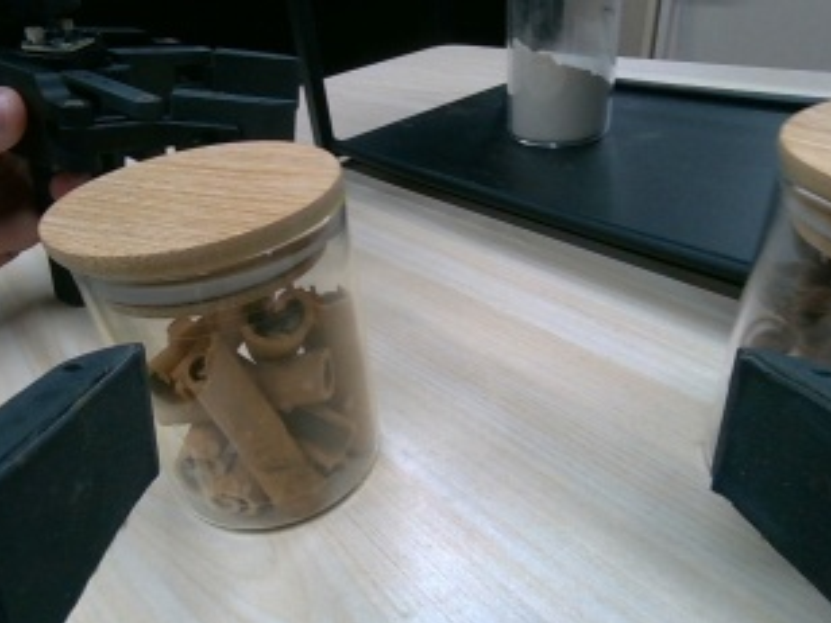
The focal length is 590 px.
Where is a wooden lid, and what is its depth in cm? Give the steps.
Pixel: (174, 219)
Edges: (47, 250), (337, 177)
Size in the image = √((337 − 47)² + (250 − 177)²) = 299 px
Actual size ≈ 6.3 cm
Distance = focal length × actual size / size in the image = 590 × 6.3 / 299 = 12.4 cm
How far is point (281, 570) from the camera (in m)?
0.149
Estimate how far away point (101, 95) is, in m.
0.191
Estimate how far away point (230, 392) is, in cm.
13.2
